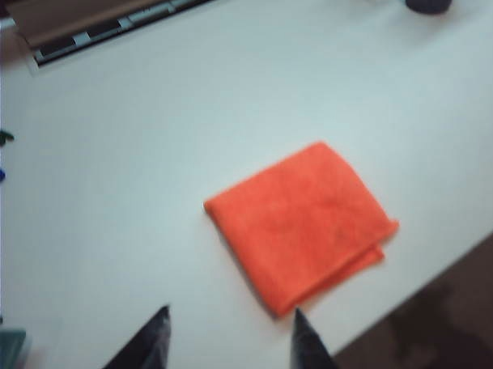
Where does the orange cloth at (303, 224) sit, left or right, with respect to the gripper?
Right.
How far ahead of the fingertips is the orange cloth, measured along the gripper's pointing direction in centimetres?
Around 23.9 centimeters.
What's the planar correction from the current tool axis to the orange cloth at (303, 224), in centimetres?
4.6 centimeters to the right, 14.5 centimeters down.
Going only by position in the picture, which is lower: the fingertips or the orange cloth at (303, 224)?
The fingertips.
